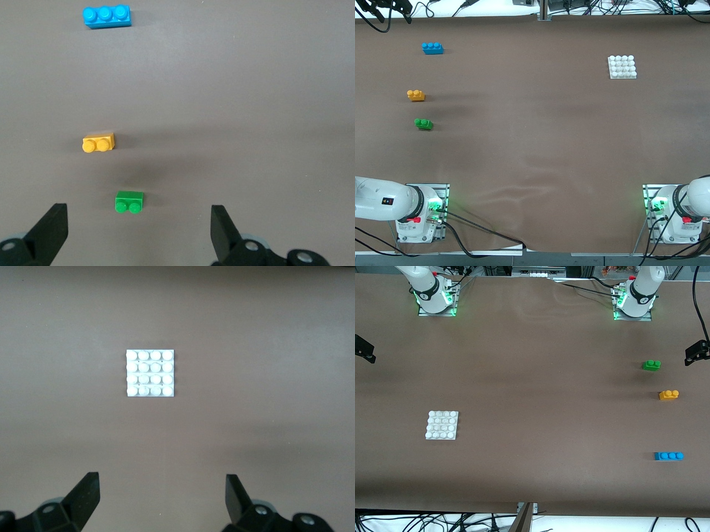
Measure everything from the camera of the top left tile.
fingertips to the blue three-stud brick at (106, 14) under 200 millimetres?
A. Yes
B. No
B
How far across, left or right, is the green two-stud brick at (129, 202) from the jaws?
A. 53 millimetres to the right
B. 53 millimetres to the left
B
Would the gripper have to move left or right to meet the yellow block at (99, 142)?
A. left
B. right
A
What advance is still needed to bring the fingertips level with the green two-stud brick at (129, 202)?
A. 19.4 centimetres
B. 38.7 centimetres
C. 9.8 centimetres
B
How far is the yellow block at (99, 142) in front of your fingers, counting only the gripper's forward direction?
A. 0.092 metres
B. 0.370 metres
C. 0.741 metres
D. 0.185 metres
B
